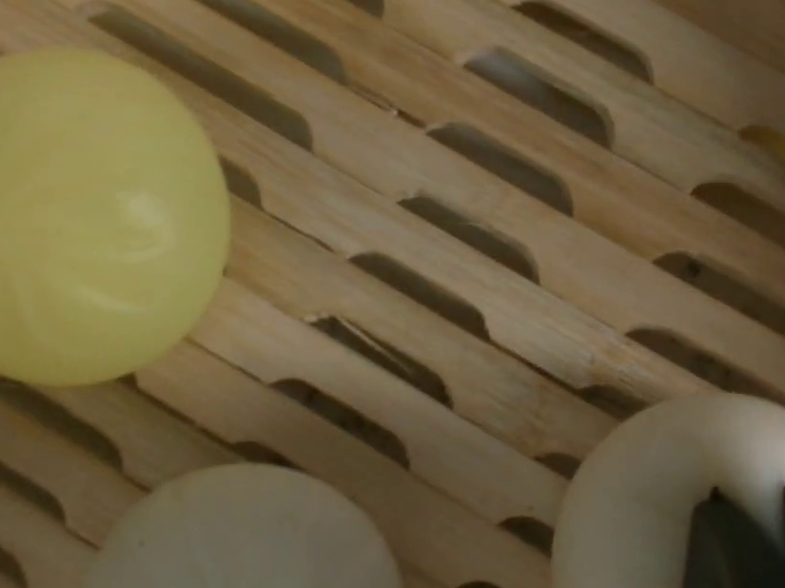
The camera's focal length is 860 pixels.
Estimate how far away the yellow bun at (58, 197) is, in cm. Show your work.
True span ≈ 5.6 cm
Edge pixels: (58, 49), (58, 384)
Span in pixels = 384 - 49 = 335 px
Depth = focal length × true span / span in pixels = 860 × 5.6 / 335 = 14.4 cm
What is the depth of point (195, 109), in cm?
17.0
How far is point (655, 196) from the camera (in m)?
0.16
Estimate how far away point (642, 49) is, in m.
0.17
